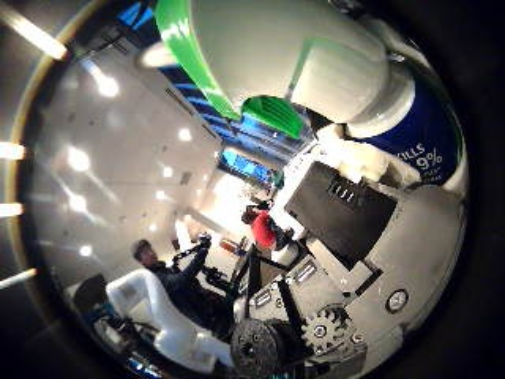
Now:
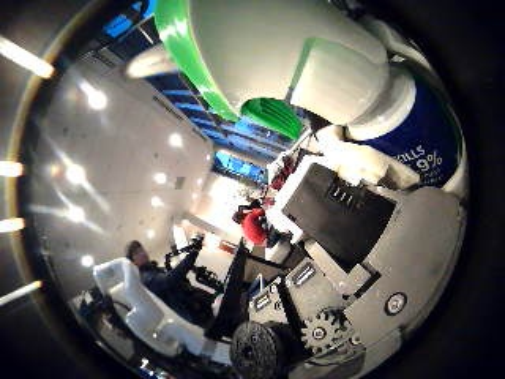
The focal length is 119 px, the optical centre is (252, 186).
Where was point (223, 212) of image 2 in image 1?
[226, 210]
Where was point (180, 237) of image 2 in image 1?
[182, 232]
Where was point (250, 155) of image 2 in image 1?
[257, 155]
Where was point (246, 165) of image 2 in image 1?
[251, 164]
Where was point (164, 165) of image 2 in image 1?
[172, 159]
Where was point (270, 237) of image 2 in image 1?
[280, 240]
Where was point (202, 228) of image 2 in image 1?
[204, 224]
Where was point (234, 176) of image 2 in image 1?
[239, 174]
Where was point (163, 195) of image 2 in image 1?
[168, 189]
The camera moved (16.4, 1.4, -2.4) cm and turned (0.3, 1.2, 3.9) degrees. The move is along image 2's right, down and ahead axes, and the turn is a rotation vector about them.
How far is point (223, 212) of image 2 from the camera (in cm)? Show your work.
Same point in image 1: (226, 210)
Lens distortion: small
Corrected for the turn = (226, 210) rotated by (-0.3, -1.2, -3.9) degrees = (225, 213)
Disparity in x = 225 - 223 = 2 px, too small to triangulate
Depth ~ 643.6 cm
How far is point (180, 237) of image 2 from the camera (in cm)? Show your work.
Same point in image 1: (182, 232)
Lens distortion: too large to triangulate
Depth ~ 377.1 cm
